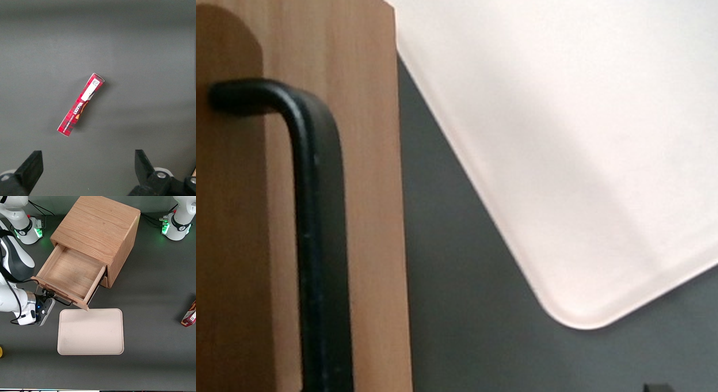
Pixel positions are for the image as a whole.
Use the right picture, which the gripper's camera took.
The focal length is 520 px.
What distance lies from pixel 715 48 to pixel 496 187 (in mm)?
182

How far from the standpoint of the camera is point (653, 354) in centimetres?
34.9

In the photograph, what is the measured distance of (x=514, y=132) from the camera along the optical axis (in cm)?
39.3

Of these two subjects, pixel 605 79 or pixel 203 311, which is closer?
pixel 203 311

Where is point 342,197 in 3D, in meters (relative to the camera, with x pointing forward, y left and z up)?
(0.140, 0.030, 0.000)

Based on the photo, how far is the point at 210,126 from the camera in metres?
0.15

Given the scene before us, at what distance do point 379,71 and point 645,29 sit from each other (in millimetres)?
212

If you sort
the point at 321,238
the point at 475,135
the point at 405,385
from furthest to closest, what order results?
the point at 475,135, the point at 405,385, the point at 321,238

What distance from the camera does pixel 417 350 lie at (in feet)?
1.38

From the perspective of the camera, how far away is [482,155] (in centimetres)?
40.3

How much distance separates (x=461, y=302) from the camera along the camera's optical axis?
0.41 metres

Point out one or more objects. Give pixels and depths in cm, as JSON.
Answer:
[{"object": "thin black bar handle", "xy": [325, 295], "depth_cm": 12.8}]

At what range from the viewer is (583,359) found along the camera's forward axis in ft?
1.21

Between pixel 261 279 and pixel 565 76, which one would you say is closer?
pixel 261 279

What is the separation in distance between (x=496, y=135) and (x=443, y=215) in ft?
0.24

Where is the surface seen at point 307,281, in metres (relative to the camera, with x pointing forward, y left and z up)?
(0.127, 0.035, -0.020)

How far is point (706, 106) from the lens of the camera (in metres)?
0.34

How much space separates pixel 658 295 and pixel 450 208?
6.66 inches
